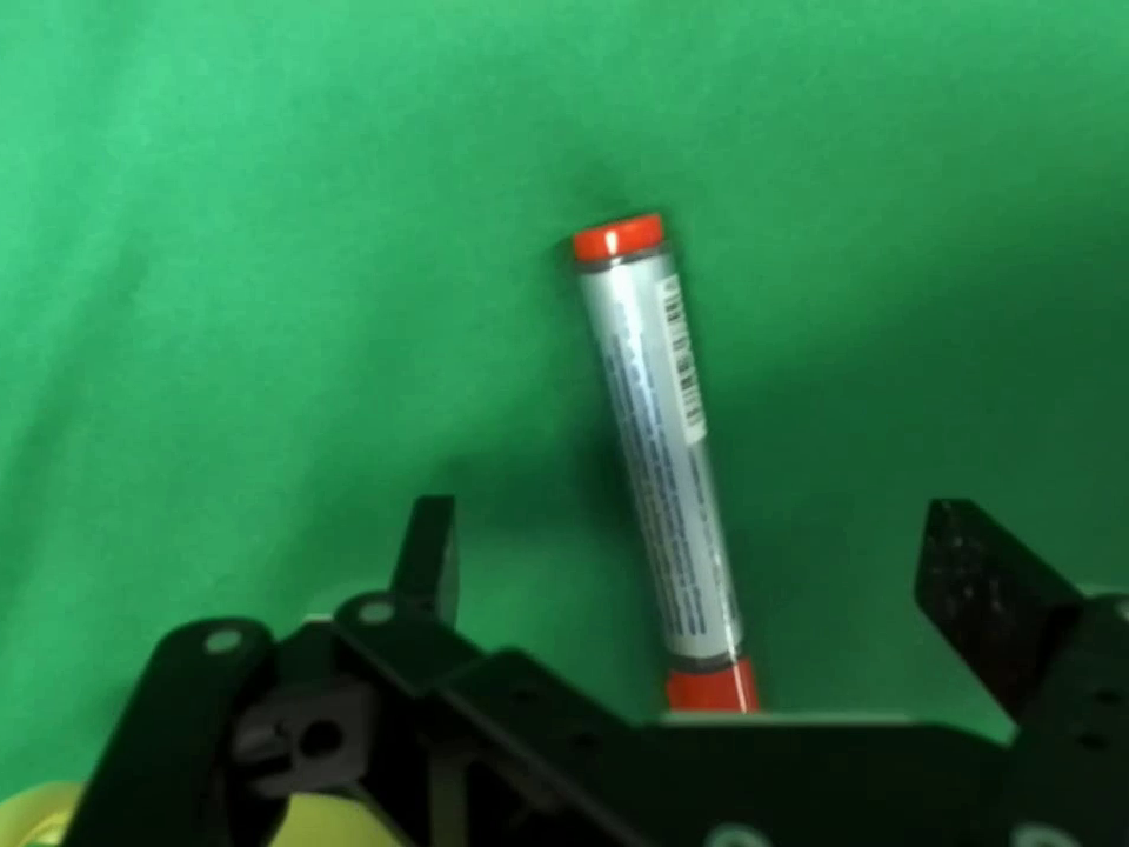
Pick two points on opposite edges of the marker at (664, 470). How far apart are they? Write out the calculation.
Actual span ≈ 1.6 cm
Edges: (628, 478), (708, 461)
Span in the image = √((708 − 628)² + (478 − 461)²) = 82 px
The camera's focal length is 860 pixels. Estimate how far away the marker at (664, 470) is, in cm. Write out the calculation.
Distance = focal length × actual span ÷ span in the image = 860 × 1.6 ÷ 82 = 16.8 cm
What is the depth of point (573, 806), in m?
0.077
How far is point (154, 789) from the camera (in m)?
0.084
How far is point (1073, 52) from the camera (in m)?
0.171
